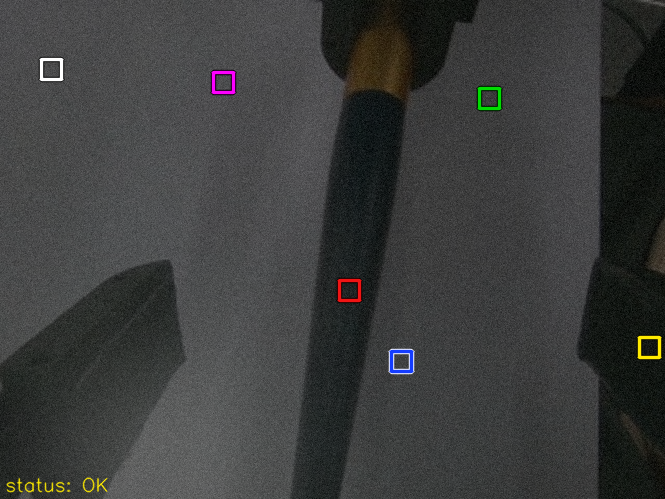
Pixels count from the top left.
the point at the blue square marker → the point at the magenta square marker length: 137 mm
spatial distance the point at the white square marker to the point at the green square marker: 190 mm
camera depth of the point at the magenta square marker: 194 mm
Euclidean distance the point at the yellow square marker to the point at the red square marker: 56 mm
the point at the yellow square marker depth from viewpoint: 76 mm
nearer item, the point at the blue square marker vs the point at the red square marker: the point at the red square marker
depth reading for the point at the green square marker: 205 mm
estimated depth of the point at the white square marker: 188 mm
